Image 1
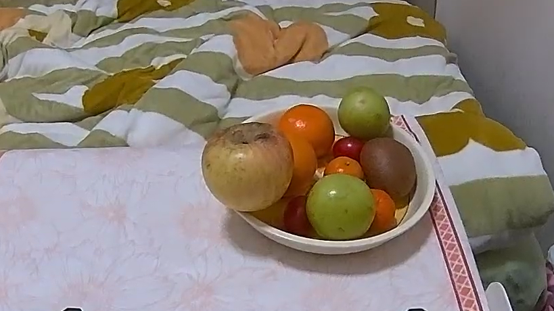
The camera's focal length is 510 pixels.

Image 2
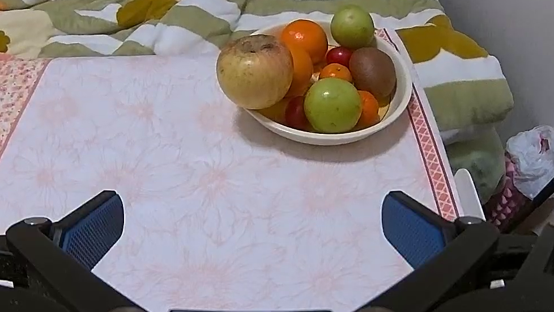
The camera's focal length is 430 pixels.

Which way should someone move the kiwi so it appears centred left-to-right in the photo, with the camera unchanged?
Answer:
left
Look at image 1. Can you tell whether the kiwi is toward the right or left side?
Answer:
right
